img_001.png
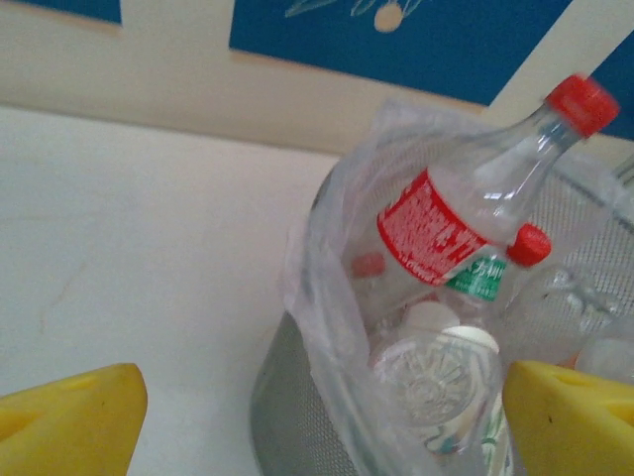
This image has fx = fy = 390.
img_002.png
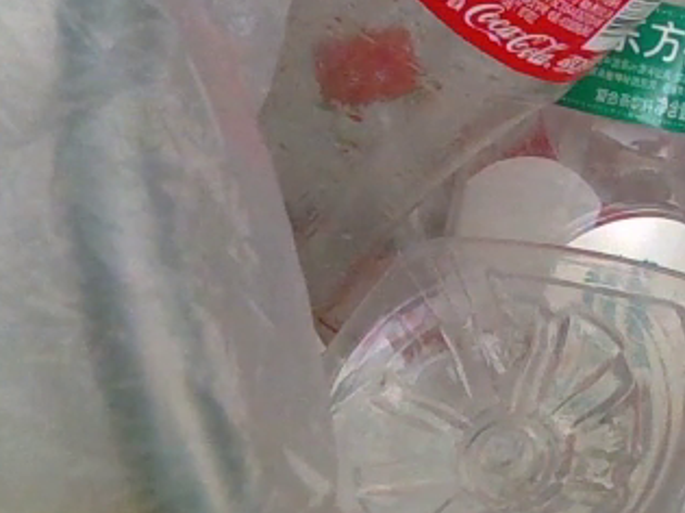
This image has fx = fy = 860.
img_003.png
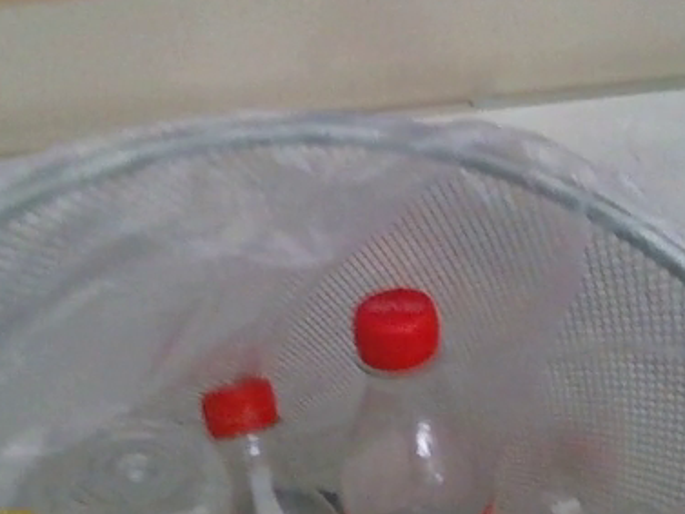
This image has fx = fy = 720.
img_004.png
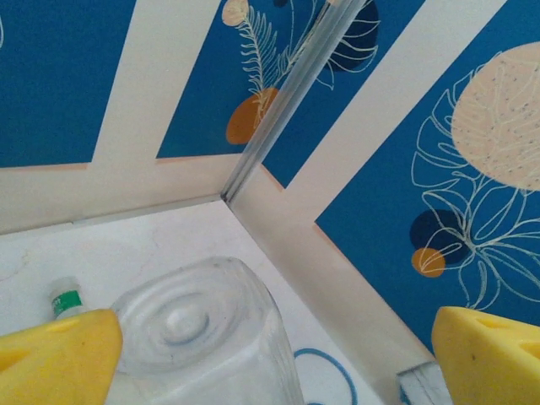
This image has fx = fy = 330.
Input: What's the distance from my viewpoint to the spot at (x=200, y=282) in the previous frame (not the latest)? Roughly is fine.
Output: Approximately 219 millimetres.
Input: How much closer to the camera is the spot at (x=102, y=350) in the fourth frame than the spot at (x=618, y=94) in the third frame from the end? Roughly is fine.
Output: 105 millimetres.
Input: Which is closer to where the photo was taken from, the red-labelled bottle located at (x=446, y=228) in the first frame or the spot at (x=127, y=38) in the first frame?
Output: The red-labelled bottle located at (x=446, y=228) in the first frame.
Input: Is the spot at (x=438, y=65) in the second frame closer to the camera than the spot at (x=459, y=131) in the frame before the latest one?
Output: Yes.
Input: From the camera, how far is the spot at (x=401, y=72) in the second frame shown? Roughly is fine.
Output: Approximately 182 millimetres.
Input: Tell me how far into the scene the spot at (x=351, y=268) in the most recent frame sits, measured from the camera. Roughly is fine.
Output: Approximately 754 millimetres.
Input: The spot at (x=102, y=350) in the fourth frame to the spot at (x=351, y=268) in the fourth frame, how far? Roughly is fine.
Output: Approximately 715 millimetres.
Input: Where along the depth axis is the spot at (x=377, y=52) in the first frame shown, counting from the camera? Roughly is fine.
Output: Approximately 526 millimetres.
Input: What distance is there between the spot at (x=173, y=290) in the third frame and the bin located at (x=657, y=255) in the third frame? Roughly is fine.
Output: Approximately 142 millimetres.
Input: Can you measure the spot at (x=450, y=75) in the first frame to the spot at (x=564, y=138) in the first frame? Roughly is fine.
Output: Approximately 423 millimetres.
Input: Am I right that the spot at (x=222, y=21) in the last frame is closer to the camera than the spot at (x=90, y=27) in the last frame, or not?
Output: No.
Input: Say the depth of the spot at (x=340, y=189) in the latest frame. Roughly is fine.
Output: Approximately 744 millimetres.
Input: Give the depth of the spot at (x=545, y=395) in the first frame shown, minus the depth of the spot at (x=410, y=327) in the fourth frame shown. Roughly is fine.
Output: -613 millimetres.
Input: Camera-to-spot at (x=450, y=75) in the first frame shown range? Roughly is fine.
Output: Approximately 572 millimetres.
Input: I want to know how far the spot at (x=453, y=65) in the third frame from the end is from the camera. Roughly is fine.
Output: Approximately 171 millimetres.
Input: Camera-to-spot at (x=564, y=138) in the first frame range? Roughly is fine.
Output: Approximately 199 millimetres.
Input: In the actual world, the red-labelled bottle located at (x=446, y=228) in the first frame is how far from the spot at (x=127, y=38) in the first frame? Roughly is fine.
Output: Approximately 459 millimetres.
